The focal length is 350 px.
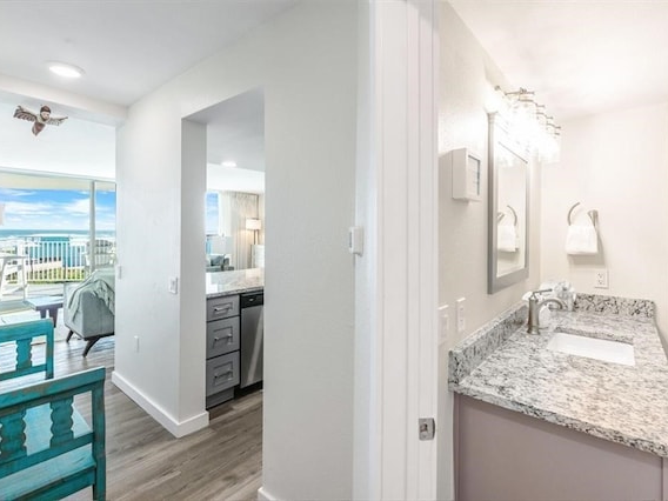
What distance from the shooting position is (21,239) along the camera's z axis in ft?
18.8

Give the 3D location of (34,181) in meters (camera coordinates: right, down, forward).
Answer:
(-5.05, -1.16, 5.87)

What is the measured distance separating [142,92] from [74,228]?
5075 mm

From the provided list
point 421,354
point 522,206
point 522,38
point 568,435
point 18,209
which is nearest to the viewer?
point 421,354

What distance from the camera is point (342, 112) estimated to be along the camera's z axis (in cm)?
132

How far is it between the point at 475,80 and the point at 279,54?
85cm

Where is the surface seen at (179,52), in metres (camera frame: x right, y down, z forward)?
(-0.84, -1.07, 1.89)

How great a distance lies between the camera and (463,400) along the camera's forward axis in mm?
1275

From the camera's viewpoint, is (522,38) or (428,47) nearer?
(428,47)

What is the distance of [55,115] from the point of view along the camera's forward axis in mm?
2624

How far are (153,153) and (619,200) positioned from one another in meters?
3.09

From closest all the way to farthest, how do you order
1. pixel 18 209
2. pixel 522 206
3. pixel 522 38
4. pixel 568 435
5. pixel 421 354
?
pixel 421 354
pixel 568 435
pixel 522 38
pixel 522 206
pixel 18 209

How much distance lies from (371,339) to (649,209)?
92.7 inches

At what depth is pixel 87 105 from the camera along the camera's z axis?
250cm

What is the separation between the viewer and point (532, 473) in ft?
3.67

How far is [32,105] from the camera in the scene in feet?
7.76

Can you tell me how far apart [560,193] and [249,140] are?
2408 mm

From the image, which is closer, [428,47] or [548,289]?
[428,47]

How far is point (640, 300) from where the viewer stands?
7.11 feet

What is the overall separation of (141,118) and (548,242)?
121 inches

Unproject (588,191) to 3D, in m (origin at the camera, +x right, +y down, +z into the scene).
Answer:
(1.68, -0.39, 2.33)

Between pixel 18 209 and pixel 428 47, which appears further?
pixel 18 209

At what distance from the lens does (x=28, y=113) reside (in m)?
2.32
